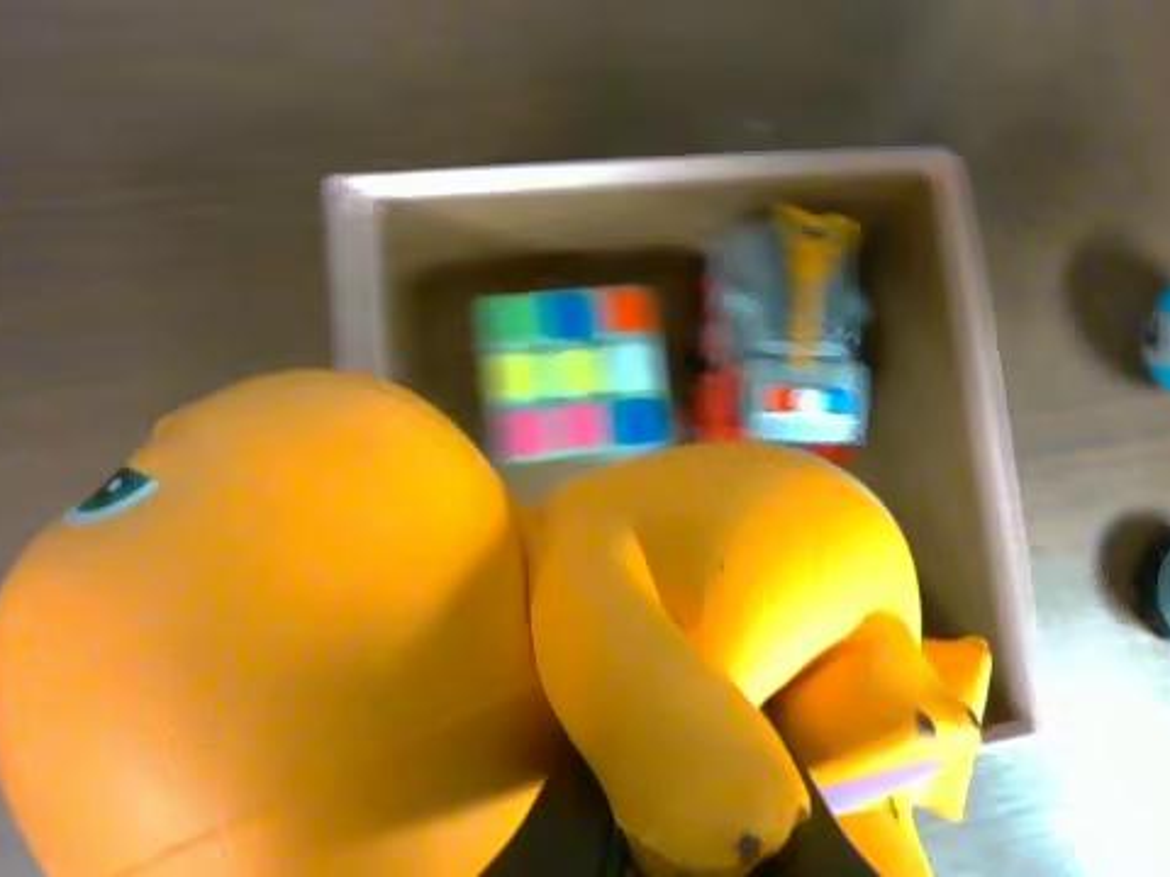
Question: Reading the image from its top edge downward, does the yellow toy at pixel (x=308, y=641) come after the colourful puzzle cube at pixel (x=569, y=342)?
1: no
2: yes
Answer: 2

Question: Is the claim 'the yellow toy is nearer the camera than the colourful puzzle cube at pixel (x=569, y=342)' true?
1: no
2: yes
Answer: 2

